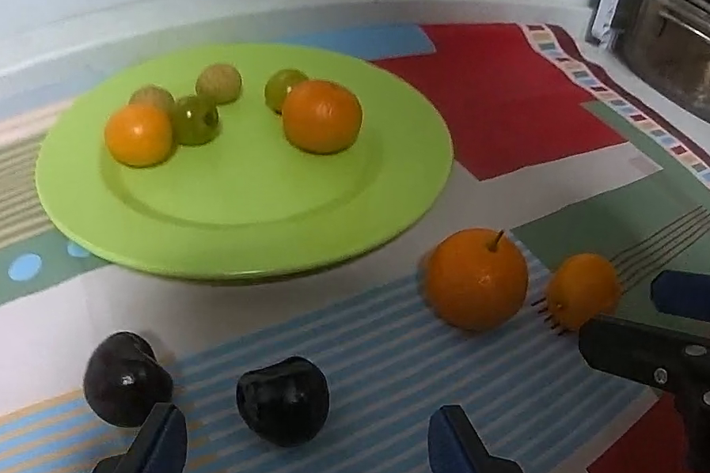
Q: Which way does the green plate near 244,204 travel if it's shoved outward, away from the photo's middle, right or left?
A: left
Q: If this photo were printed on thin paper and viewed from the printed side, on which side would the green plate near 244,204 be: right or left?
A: left
